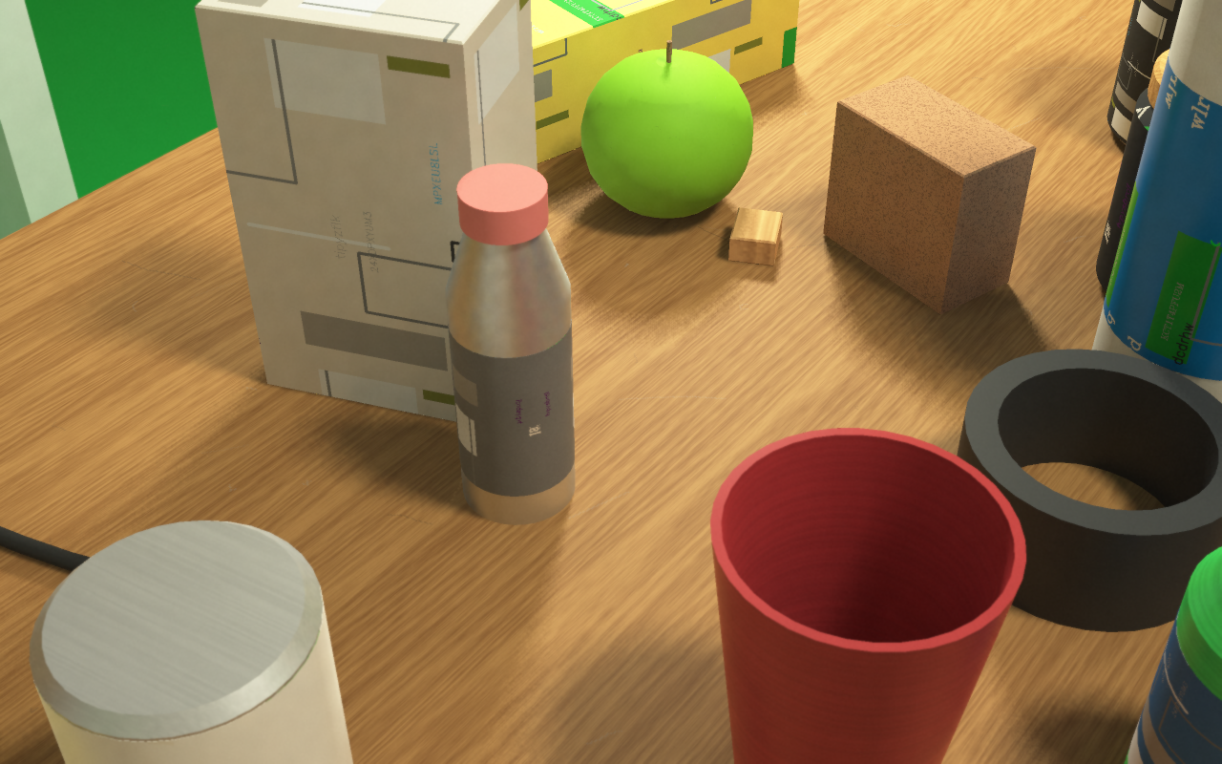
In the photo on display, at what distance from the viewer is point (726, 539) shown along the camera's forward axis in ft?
1.36

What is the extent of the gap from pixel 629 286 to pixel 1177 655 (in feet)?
1.07

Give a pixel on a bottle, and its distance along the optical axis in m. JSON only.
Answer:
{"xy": [511, 350], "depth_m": 0.506}

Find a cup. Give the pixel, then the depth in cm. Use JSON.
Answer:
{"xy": [858, 576], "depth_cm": 45.9}

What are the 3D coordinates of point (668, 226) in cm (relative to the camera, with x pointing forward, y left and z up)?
(71.6, -2.8, 7.5)

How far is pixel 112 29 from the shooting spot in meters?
2.46

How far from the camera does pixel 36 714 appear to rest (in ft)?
1.61

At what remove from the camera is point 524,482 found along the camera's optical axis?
1.792 feet

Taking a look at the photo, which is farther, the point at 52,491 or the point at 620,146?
the point at 620,146

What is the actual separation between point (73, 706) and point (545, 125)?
45.3 centimetres

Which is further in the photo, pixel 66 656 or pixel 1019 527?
pixel 1019 527

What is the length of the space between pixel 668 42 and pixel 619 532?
245 millimetres

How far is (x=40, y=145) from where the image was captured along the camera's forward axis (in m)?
1.73

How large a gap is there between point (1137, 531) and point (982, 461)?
2.20 inches

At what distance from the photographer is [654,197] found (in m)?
0.69

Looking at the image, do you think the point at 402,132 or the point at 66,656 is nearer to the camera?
the point at 66,656

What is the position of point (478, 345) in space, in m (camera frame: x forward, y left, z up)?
(0.508, 0.045, 0.013)

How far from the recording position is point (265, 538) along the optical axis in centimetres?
40.1

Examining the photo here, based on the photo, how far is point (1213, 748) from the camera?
40.8 centimetres
